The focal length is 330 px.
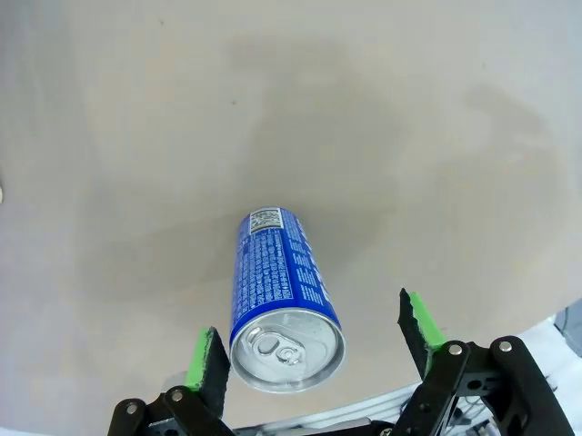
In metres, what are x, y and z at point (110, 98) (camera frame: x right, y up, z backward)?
(-0.132, 0.092, -0.203)

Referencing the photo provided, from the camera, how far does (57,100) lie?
19.6 cm

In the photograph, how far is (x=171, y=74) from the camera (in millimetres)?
204

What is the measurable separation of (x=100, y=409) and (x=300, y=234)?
35.8 cm

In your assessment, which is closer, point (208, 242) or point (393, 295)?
point (208, 242)

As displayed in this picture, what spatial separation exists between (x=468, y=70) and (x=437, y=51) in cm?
3.3

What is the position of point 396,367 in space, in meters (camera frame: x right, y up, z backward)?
(0.121, -0.164, -0.340)

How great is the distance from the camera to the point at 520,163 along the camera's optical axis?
0.26 m

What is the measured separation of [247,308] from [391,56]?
0.20 meters

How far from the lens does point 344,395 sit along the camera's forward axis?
348 mm

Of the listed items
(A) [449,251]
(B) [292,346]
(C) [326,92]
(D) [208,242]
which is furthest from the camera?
(A) [449,251]

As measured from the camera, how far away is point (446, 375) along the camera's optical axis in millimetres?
89

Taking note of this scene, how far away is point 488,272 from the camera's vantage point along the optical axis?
30.5cm

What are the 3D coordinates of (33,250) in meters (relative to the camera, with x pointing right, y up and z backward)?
(-0.238, -0.024, -0.237)

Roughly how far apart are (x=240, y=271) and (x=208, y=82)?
131 millimetres

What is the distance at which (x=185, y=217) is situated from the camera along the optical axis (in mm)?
245

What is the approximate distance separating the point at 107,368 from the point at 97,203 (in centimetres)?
19.1

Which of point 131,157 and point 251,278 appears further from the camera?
point 131,157

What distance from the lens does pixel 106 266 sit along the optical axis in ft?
0.83

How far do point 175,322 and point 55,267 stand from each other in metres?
0.13

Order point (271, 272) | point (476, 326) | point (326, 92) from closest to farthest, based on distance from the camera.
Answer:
point (271, 272) → point (326, 92) → point (476, 326)

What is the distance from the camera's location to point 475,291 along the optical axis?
312 mm

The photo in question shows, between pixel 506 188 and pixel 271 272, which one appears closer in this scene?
pixel 271 272
